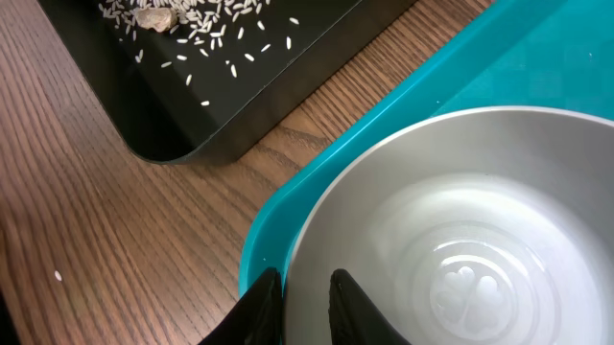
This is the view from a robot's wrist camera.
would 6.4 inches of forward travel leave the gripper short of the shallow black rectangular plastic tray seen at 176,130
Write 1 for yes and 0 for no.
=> 0
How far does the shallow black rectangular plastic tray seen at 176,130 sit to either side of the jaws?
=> left 7.1 centimetres
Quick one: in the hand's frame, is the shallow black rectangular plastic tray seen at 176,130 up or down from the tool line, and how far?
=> up 2.0 centimetres
